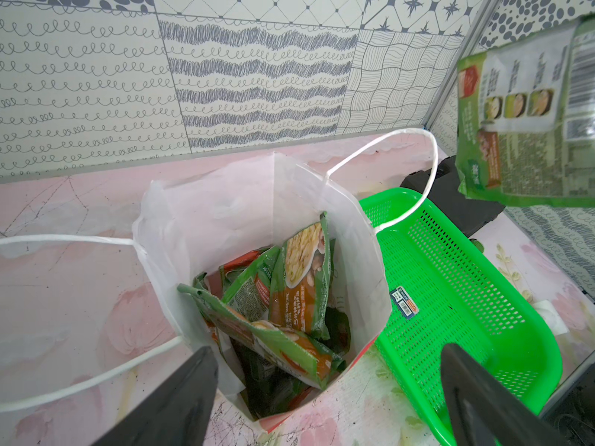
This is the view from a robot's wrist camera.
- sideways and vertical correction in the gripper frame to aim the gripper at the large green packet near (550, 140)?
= Right: 16.1 centimetres and up: 5.3 centimetres
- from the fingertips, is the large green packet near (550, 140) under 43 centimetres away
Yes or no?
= Yes
